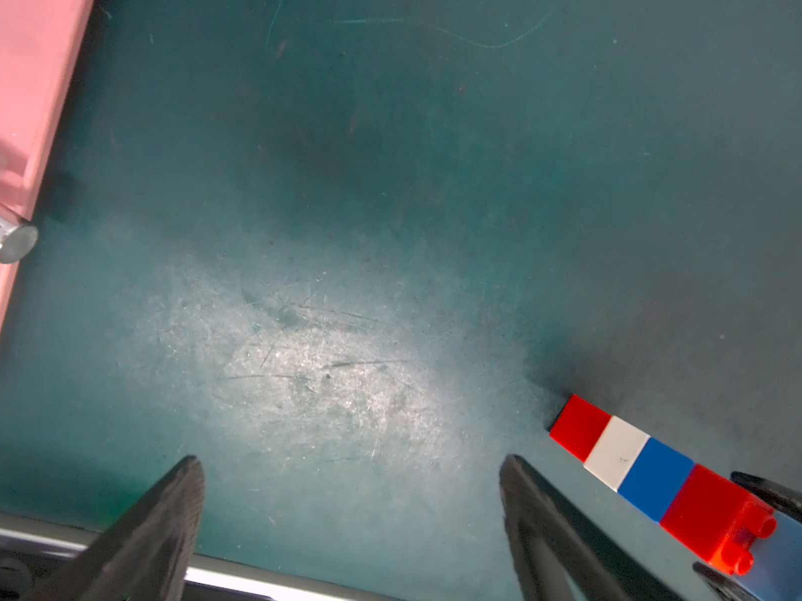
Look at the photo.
Input: Quick question, how long is the blue block located at (654, 479)?
Output: roughly 3.2 cm
Input: What's the camera's distance to the blue block located at (654, 479)?
Output: roughly 16.3 cm
